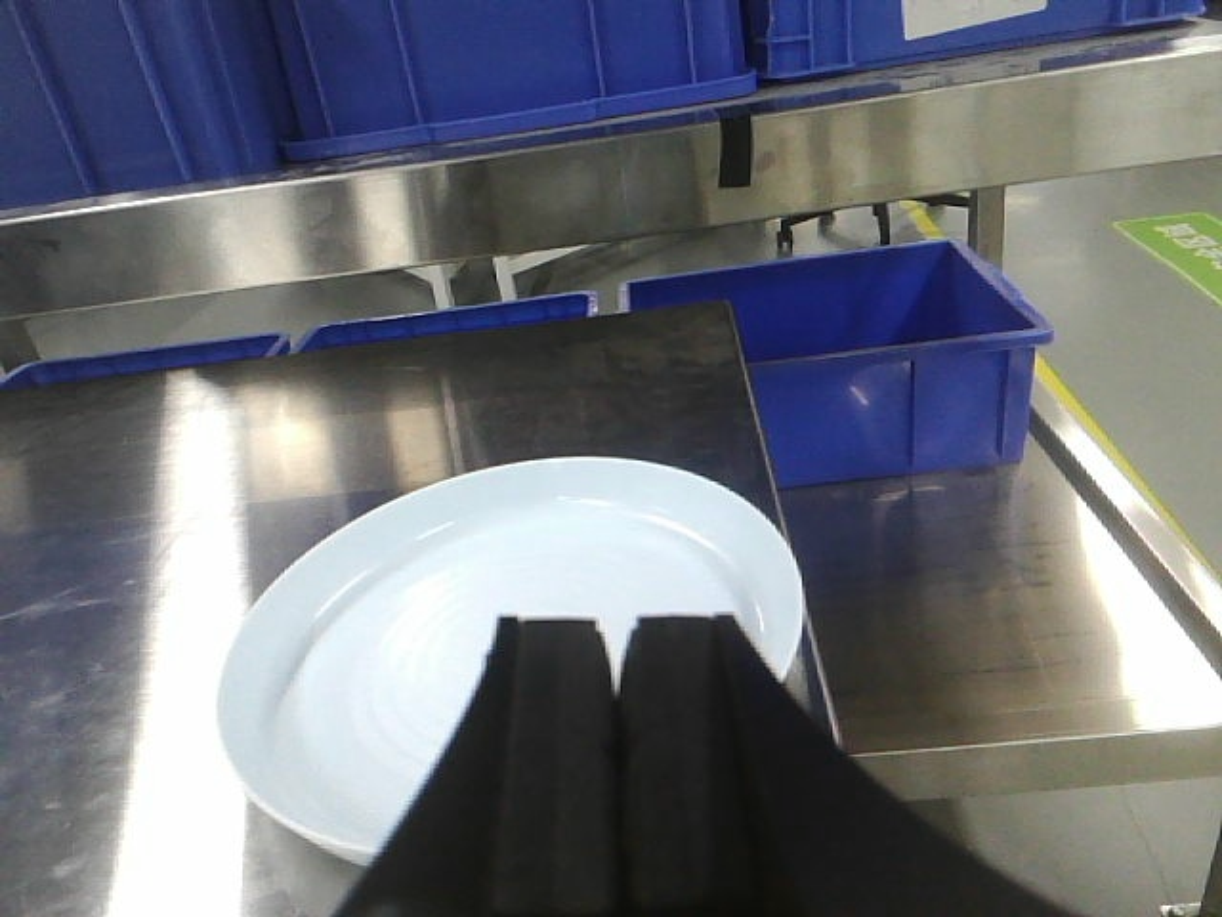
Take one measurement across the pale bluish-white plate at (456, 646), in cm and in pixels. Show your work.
True span ≈ 18.5 cm
Opposite edges: (226, 749), (757, 512)
Span in pixels = √((757 − 226)² + (749 − 512)²) = 581 px
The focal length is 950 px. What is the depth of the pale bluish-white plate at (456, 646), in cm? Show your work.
Distance = focal length × true span / span in pixels = 950 × 18.5 / 581 = 30.2 cm
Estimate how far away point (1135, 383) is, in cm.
203.5
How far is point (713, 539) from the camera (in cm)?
34.4
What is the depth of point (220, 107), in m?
0.604
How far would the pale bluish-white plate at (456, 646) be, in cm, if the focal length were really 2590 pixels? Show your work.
Distance = focal length × true span / span in pixels = 2590 × 18.5 / 581 = 82.5 cm
